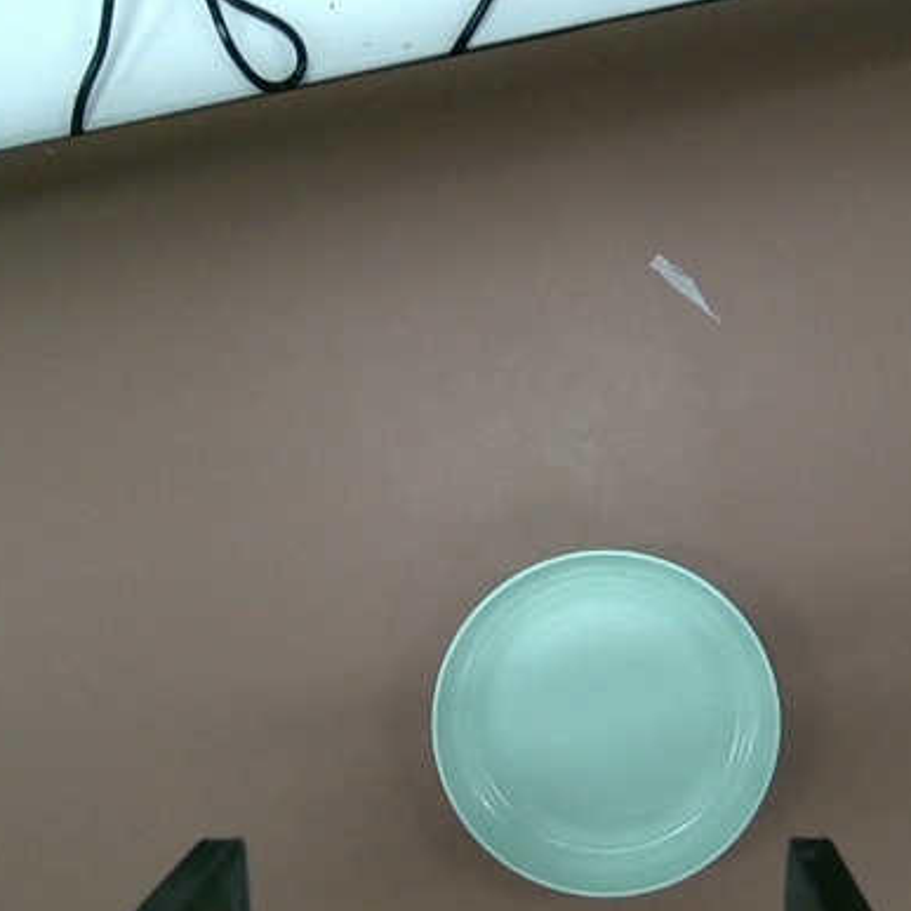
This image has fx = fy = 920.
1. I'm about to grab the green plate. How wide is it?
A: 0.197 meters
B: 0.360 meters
A
